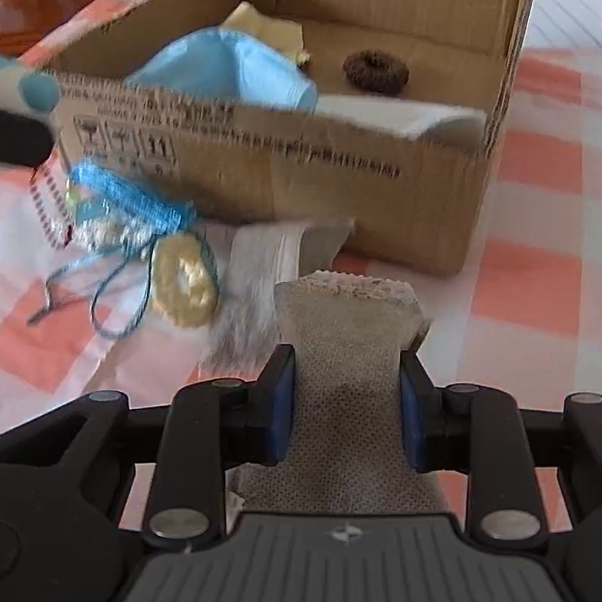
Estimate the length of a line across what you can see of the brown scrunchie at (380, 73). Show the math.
Actual span ≈ 4.6 cm
Opposite edges: (343, 64), (408, 78)
Span in pixels = √((408 − 343)² + (78 − 64)²) = 66 px
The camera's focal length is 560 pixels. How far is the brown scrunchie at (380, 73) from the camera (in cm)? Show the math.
Distance = focal length × actual span / span in pixels = 560 × 4.6 / 66 = 39.0 cm
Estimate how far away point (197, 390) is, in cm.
9.9
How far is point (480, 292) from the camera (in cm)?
27.3
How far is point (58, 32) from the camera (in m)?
0.478
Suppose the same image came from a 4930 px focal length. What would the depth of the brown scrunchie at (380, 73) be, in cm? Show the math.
Distance = focal length × actual span / span in pixels = 4930 × 4.6 / 66 = 343.6 cm
